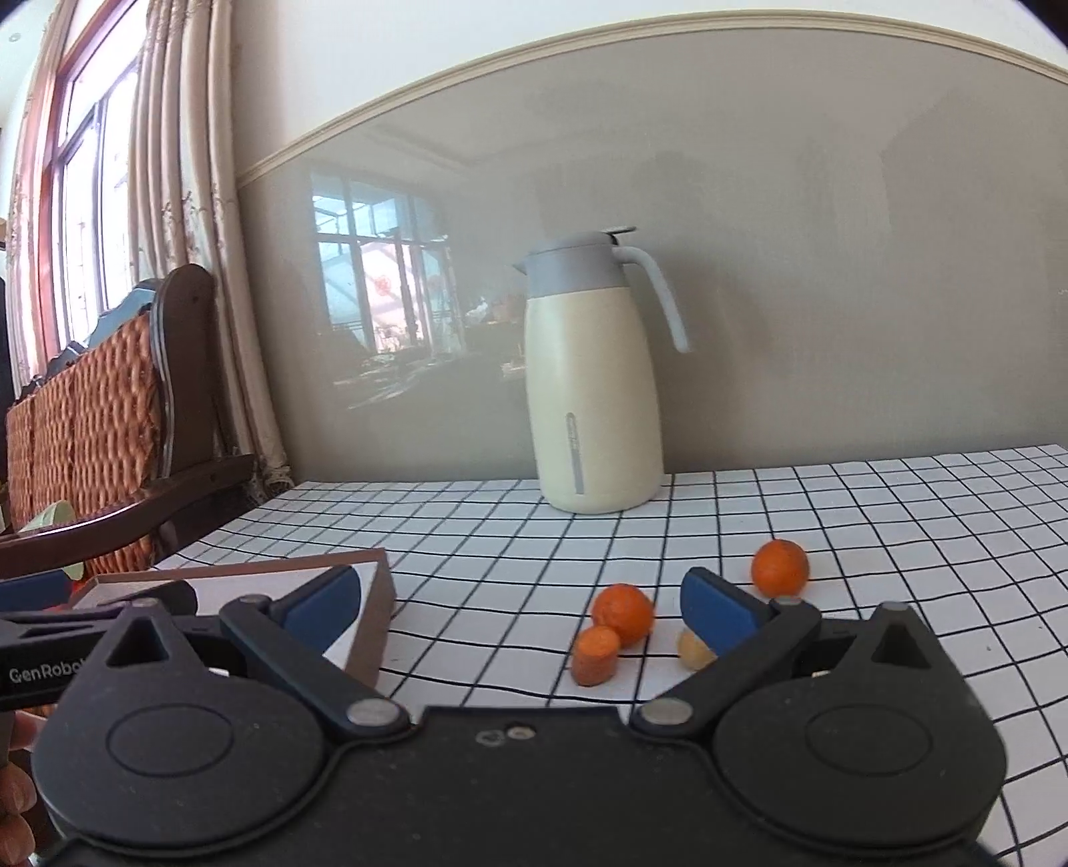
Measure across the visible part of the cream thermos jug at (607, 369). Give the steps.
True span ~ 26.5 cm
Opposite edges: (596, 231), (620, 510)
Apparent span = sqrt((620 - 596)**2 + (510 - 231)**2) = 280 px
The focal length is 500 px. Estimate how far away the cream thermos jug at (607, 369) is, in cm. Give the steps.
Distance = focal length * true span / apparent span = 500 * 26.5 / 280 = 47.3 cm
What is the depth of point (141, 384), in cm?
62.3
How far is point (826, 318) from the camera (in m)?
0.47
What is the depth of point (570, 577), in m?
0.38
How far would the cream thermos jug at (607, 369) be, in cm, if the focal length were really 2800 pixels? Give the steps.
Distance = focal length * true span / apparent span = 2800 * 26.5 / 280 = 265.0 cm
